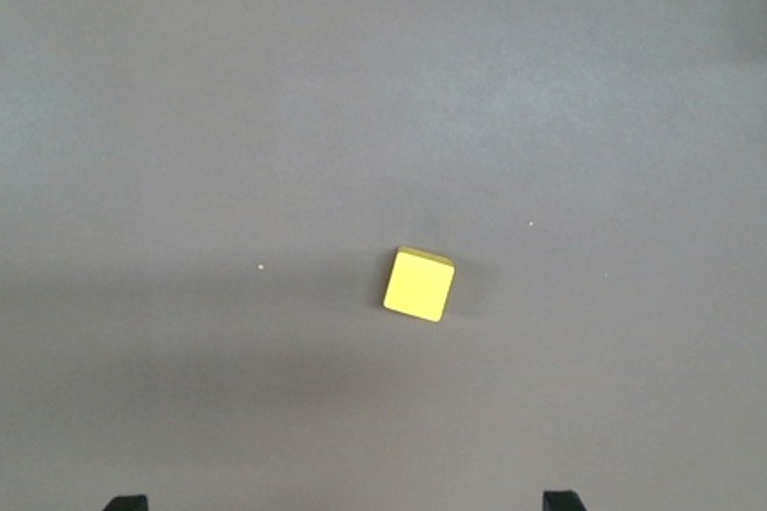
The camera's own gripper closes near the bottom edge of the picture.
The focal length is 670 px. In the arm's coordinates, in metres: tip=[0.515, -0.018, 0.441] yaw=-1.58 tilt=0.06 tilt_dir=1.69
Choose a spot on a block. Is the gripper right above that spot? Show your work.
Block: pixel (420, 286)
Where the gripper would land: (402, 275)
Offset right in the picture: about 0.015 m
Offset up in the picture: about -0.009 m
Picture right, in the arm's axes = (cos(yaw), sin(yaw)) = (cos(-1.58), sin(-1.58)) = (-0.009, -1.000)
Picture up, in the arm's axes = (-sin(yaw), cos(yaw)) = (1.000, -0.009)
Move = offset right * picture right + offset up * picture up = 0.015 * (-0.009, -1.000) + (-0.009) * (1.000, -0.009) = (-0.009, -0.015) m
Goal = tip + move = (0.515, -0.018) + (-0.009, -0.015) = (0.506, -0.033) m
Length of the move = sqrt((-0.009)^2 + (-0.015)^2) = 0.017 m
Lined up (within 0.02 m)? 0.017 < 0.02, so yes
